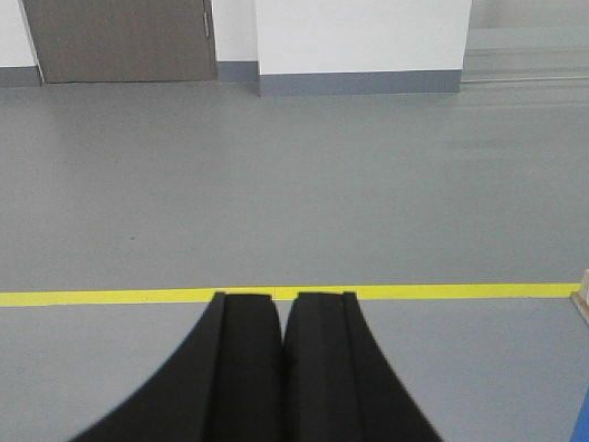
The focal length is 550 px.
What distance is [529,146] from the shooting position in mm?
2123

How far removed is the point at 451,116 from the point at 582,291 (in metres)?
1.158

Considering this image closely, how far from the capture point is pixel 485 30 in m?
2.590

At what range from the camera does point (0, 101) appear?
274.3cm

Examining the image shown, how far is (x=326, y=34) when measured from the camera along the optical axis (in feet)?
8.181

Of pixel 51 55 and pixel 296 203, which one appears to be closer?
pixel 296 203

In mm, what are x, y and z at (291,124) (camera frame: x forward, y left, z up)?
(2376, 14, 419)

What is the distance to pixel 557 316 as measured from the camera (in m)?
1.373

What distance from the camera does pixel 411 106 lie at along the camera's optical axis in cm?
248.3

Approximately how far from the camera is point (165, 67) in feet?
9.317

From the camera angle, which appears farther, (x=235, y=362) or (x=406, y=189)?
(x=406, y=189)

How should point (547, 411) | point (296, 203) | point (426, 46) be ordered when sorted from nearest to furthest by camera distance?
point (547, 411), point (296, 203), point (426, 46)

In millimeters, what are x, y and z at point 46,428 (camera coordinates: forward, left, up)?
(1159, 507, -422)

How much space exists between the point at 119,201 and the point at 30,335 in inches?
24.56

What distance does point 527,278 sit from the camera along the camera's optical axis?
4.907ft

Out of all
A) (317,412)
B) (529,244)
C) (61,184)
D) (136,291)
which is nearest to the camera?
(317,412)

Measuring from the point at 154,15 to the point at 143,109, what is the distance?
51.0 cm

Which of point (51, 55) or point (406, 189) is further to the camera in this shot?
point (51, 55)

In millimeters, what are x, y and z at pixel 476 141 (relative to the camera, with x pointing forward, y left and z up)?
(2176, -713, 314)

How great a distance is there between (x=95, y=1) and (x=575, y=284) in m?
2.422

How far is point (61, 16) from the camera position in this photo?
2.710 meters

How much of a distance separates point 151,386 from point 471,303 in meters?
1.422

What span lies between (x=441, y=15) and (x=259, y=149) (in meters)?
1.043
